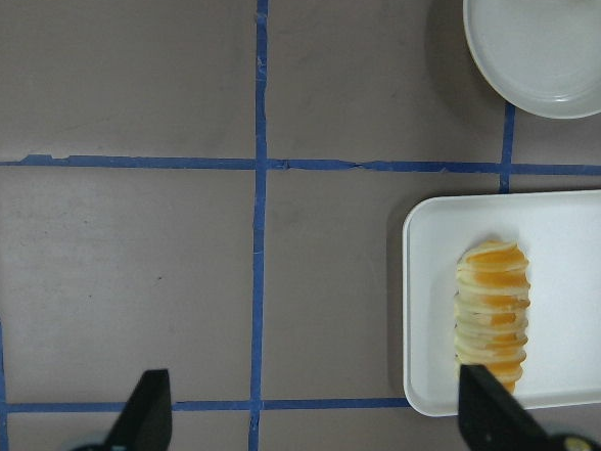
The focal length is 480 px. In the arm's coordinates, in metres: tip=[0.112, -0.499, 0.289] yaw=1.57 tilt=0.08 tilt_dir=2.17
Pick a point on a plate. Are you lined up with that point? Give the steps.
Plate: pixel (554, 226)
Spot straight below the gripper: (269, 246)
Gap right in the picture: about 0.282 m
Gap up in the picture: about 0.010 m
Picture right, in the arm's axes = (cos(yaw), sin(yaw)) = (cos(1.57), sin(1.57)) = (0.001, 1.000)
Picture up, in the arm's axes = (-sin(yaw), cos(yaw)) = (-1.000, 0.001)
Move = gap right * picture right + gap up * picture up = 0.282 * (0.001, 1.000) + 0.010 * (-1.000, 0.001) = (-0.010, 0.282) m
New position = tip + move = (0.112, -0.499) + (-0.010, 0.282) = (0.102, -0.217) m
Length of the move = sqrt((-0.010)^2 + 0.282^2) = 0.282 m
Lined up (within 0.02 m)? 0.282 >= 0.02, so no
